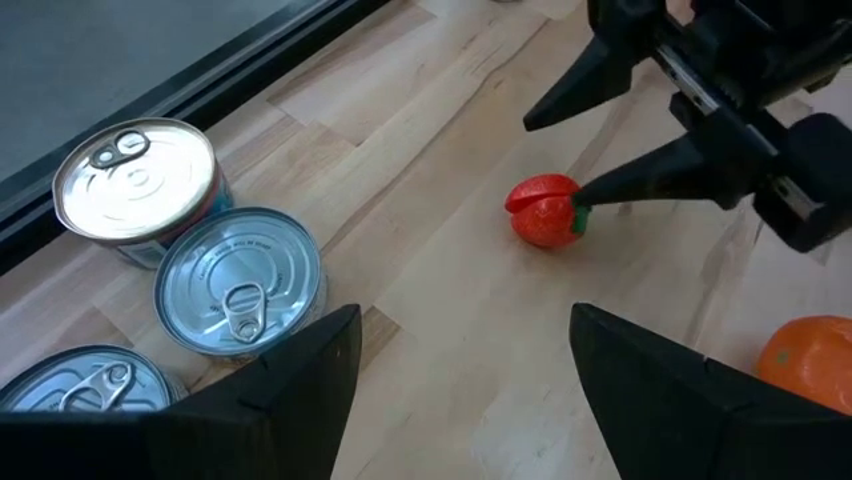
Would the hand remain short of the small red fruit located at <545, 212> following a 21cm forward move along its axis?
No

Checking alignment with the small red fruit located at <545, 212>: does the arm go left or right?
Right

